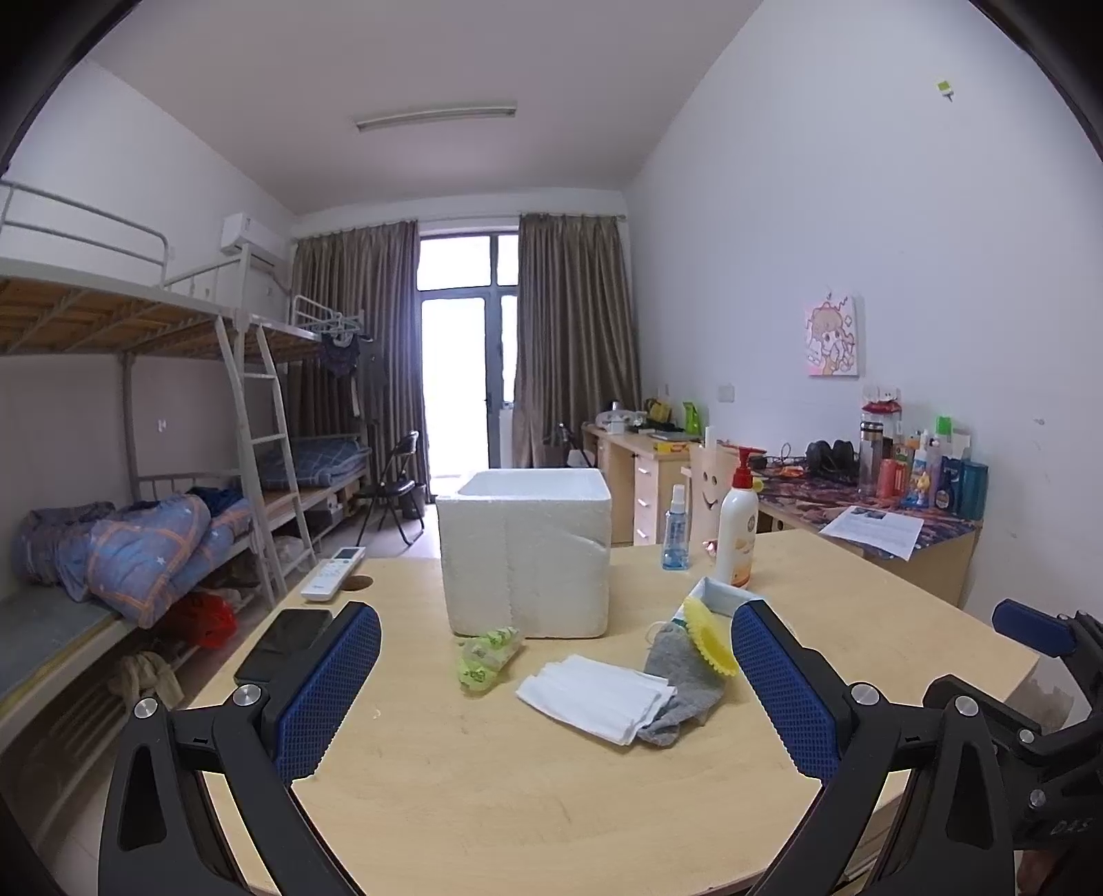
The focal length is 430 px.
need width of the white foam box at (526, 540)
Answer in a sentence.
The span of the white foam box at (526, 540) from edge to edge is 17.4 cm.
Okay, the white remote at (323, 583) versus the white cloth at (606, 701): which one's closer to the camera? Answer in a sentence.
The white remote at (323, 583) and the white cloth at (606, 701) differ in depth, and the closer of them is the white cloth.
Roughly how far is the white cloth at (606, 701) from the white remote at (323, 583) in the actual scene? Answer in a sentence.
The real-world distance between the white cloth at (606, 701) and the white remote at (323, 583) is approximately 43.1 cm.
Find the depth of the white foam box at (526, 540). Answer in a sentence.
The white foam box at (526, 540) has a depth from the camera of 42.3 cm.
